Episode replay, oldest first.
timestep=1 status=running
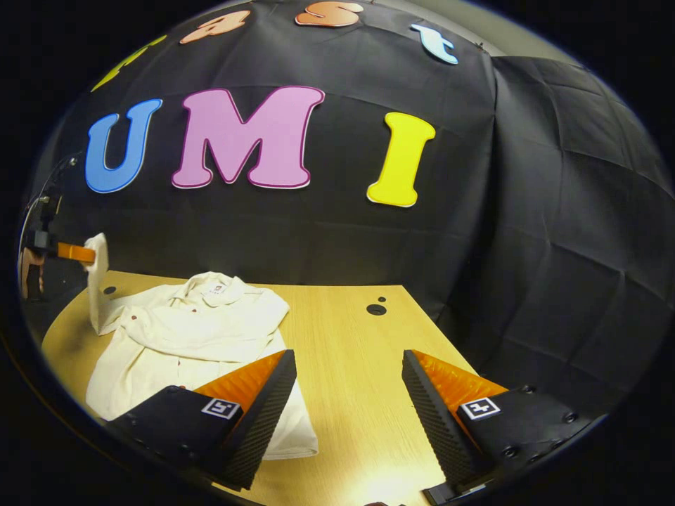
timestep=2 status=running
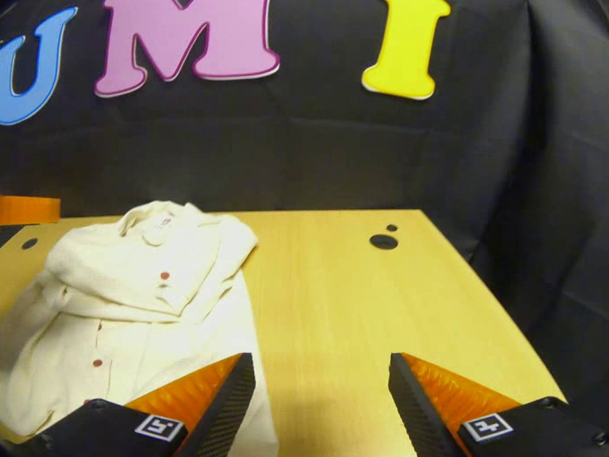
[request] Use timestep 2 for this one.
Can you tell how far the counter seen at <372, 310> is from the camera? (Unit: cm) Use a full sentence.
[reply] From where the picture was taken, the counter seen at <372, 310> is about 34cm away.
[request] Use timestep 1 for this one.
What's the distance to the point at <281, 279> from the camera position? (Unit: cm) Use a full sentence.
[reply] Measured from the camera, the point at <281, 279> is 65cm away.
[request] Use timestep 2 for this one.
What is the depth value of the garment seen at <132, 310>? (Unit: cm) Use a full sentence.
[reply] The estimated depth of the garment seen at <132, 310> from the camera is 30cm.
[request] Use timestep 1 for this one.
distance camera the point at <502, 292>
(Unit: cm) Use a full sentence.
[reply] The range from the camera to the point at <502, 292> is 57cm.
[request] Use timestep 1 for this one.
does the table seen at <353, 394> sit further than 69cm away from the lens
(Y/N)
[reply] N
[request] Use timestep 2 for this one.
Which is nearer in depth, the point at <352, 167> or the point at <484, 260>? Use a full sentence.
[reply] Of the point at <352, 167> and the point at <484, 260>, the one in front from the camera's view is the point at <352, 167>.
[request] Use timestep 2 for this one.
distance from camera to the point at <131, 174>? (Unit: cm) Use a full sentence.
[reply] The point at <131, 174> is at a depth of 53cm.
